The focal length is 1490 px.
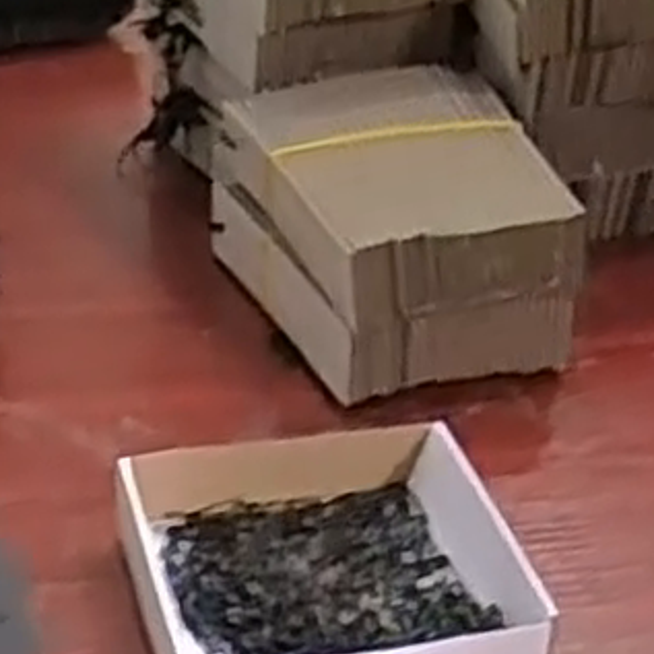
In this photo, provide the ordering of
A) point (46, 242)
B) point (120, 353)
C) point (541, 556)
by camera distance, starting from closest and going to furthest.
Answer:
1. point (541, 556)
2. point (120, 353)
3. point (46, 242)

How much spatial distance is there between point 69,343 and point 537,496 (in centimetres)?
18.8

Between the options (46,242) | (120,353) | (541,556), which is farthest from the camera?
(46,242)

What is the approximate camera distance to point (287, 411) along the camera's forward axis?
53.0cm

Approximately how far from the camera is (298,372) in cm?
55.2

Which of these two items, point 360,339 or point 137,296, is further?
point 137,296

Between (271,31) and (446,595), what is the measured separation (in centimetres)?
25.1

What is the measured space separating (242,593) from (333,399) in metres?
0.118

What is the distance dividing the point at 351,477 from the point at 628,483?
10.1cm

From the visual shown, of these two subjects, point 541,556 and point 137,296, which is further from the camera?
point 137,296

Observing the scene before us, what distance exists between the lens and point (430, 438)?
1.557 feet

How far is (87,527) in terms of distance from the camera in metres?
0.464

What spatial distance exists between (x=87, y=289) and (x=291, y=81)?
11.9 centimetres

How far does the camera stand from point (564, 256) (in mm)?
529

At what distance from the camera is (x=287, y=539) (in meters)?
0.462

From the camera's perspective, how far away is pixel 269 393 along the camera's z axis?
54.1cm

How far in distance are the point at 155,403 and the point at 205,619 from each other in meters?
0.125

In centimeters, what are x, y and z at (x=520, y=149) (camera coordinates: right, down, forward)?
(7.3, -6.7, 56.2)

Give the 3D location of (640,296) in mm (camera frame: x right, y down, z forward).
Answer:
(132, -13, 627)

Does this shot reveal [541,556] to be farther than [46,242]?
No

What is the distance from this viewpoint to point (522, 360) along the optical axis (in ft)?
1.805

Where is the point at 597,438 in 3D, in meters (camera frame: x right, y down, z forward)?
(0.097, 0.040, 0.535)

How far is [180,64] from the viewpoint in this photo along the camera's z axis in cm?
66.8
